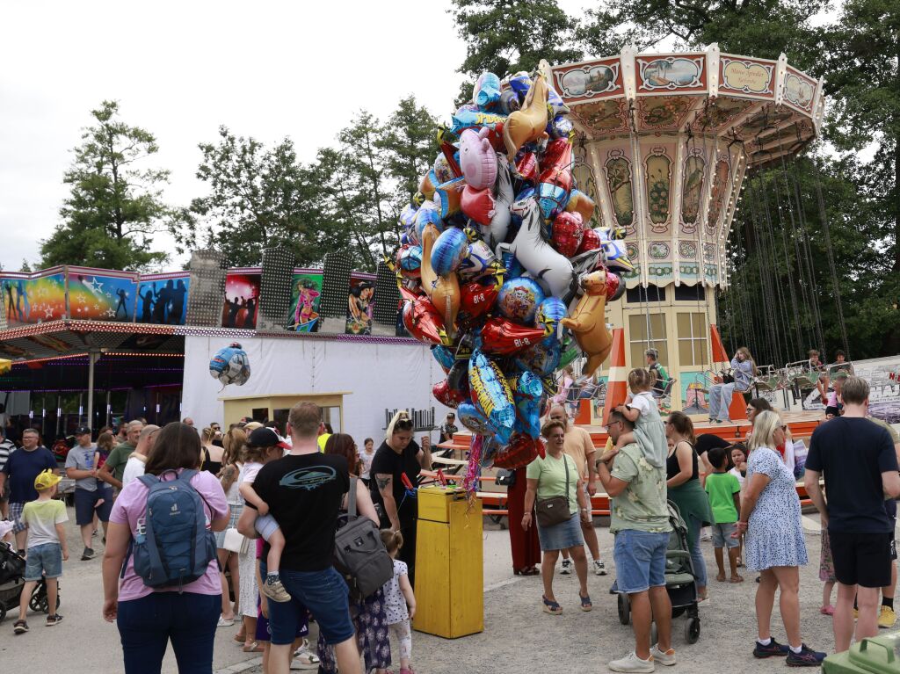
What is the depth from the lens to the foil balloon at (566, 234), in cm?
602.3
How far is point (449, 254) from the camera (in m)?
5.703
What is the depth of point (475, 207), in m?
5.930
